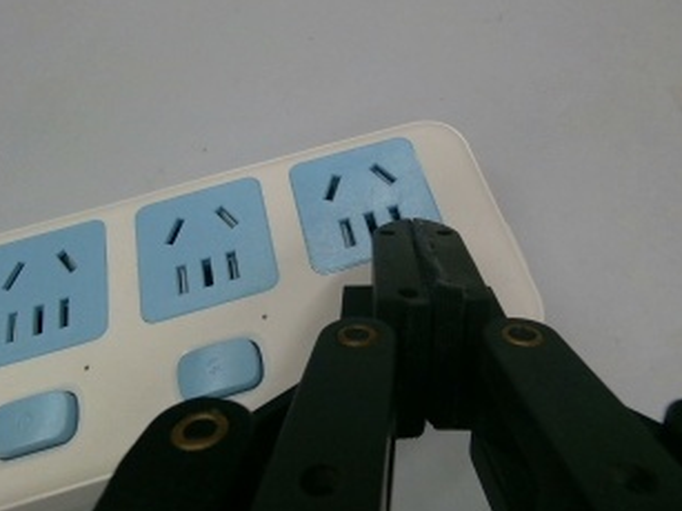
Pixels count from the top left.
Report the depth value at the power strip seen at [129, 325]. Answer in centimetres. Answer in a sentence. That's 11.8 centimeters.
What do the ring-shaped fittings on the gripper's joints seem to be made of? Brass-coloured metal
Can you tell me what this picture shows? A black gripper reaches over a white power strip with light blue socket panels and buttons, lying on a plain grey surface.
